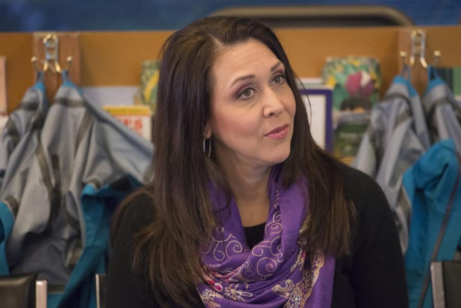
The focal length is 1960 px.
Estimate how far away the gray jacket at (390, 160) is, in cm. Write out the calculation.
Opposite edges: (396, 76), (404, 251)
Physical size ≈ 35.3 cm
Size in pixels = √((404 - 396)² + (251 - 76)²) = 175 px
Distance = focal length · physical size / size in pixels = 1960 · 35.3 / 175 = 395.4 cm
